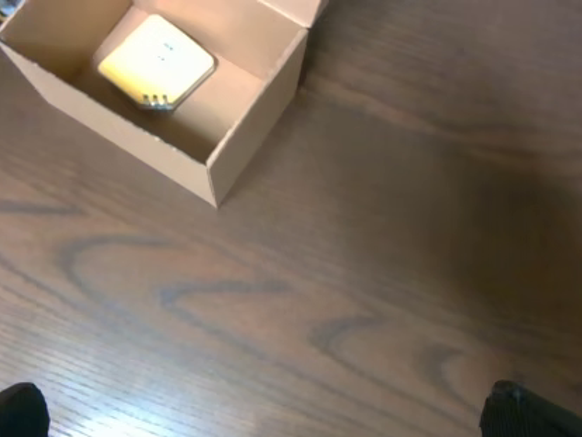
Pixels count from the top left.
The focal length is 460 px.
If the robot kept only the left half of the image, would the part of the small tan cardboard box @ column 197, row 142 still be visible?
(A) no
(B) yes
Answer:
B
A person stands in front of the camera, facing it. Which of their hands, left or right, is nearer to the small tan cardboard box @ column 197, row 142?
(A) left
(B) right
Answer:
B
